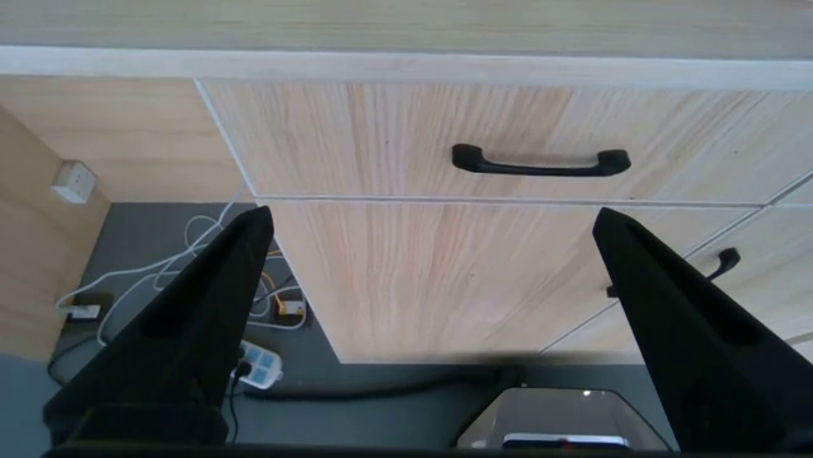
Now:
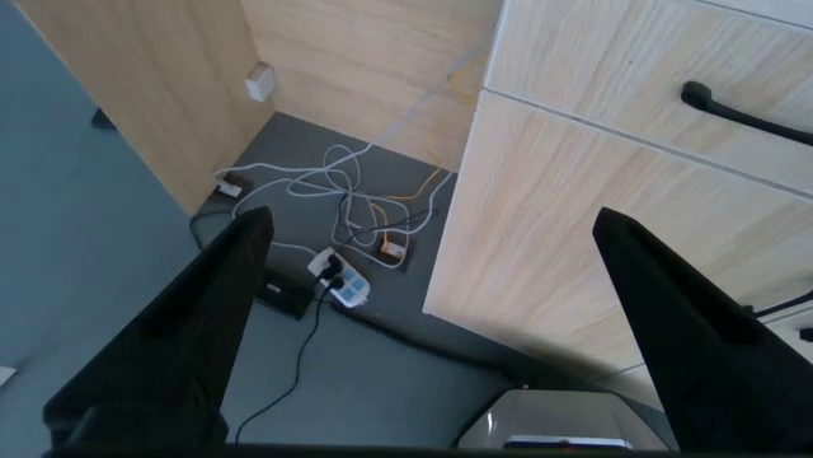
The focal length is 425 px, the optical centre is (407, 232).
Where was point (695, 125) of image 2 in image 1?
[484, 176]
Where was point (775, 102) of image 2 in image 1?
[543, 143]
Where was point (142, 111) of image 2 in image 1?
out of view
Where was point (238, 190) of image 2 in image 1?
[96, 309]
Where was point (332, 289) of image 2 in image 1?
[240, 377]
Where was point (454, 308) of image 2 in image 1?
[367, 353]
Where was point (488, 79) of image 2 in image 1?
[253, 190]
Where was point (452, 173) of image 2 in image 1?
hidden
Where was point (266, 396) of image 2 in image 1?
out of view
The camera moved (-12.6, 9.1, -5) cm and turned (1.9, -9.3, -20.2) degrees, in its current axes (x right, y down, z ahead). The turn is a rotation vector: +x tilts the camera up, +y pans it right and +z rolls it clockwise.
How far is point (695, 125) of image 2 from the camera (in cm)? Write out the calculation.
Same point in image 1: (484, 176)
Lens distortion: small
Corrected for the turn = (484, 176) rotated by (-1.9, 9.3, 20.2) degrees = (569, 231)
Parallax in x = 569 - 695 = -126 px
Pixels from centre = 569 - 407 = 162 px
Depth = (focal length · move right - pixels from centre · move ahead) / parallax = (425 · (-12.6) - 162 · (-5)) / (-126) = (-5355 - (-810)) / (-126) = -4545 / (-126) = 36.1 cm
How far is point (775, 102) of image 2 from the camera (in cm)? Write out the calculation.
Same point in image 1: (543, 143)
Lens distortion: small
Corrected for the turn = (543, 143) rotated by (-1.9, 9.3, 20.2) degrees = (644, 220)
Parallax in x = 644 - 775 = -131 px
Pixels from centre = 644 - 407 = 237 px
Depth = (focal length · move right - pixels from centre · move ahead) / parallax = (425 · (-12.6) - 237 · (-5)) / (-131) = (-5355 - (-1185)) / (-131) = -4170 / (-131) = 31.8 cm
